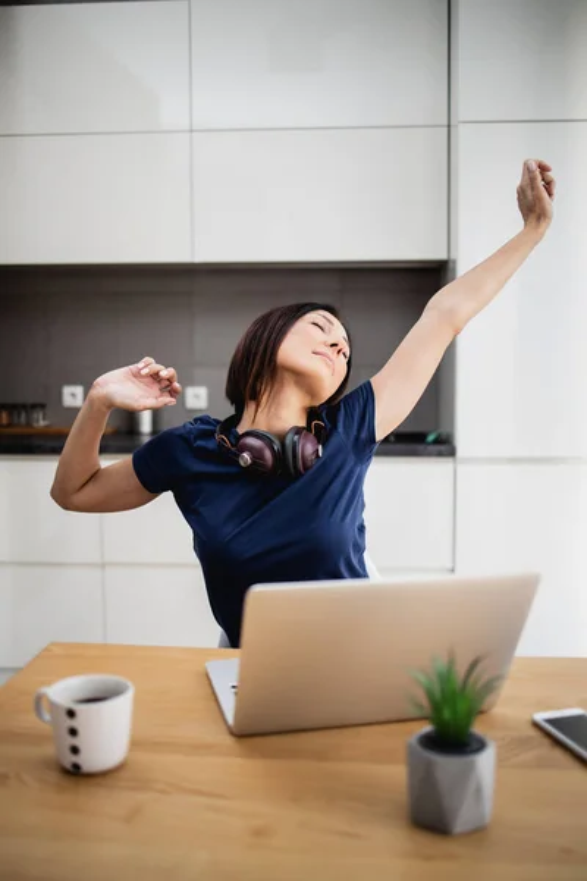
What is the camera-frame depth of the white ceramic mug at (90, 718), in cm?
80.7
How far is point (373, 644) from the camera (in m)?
0.866
